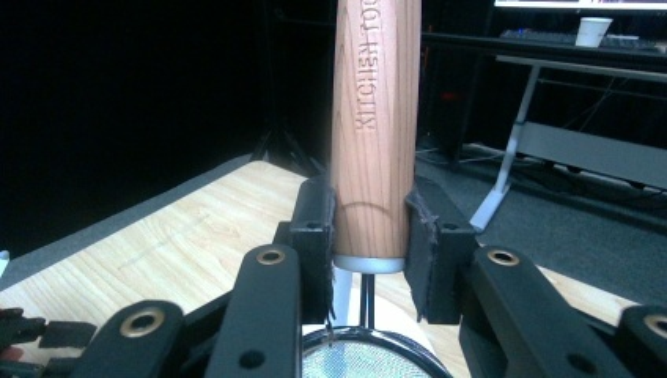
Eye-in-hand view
What depth would a depth sensor at the camera report for point 291,205 (centimeters)? 58.3
So how far away from us is the paper cup at 592,29 in this picture (centimeters)? 93.0
depth from camera for the handle at 376,118
Use centimeters. 9.0
Estimate depth: point 408,238. Use centimeters. 9.5
From the camera, how far is point 455,161 (centimeters)? 177.2
At what distance from the camera does point 650,172 appear (centimeters)? 121.9
Depth of point 263,46 from the viewer (centimeters)? 123.1
Estimate the camera's range to point 32,232. Use centimeters. 109.1
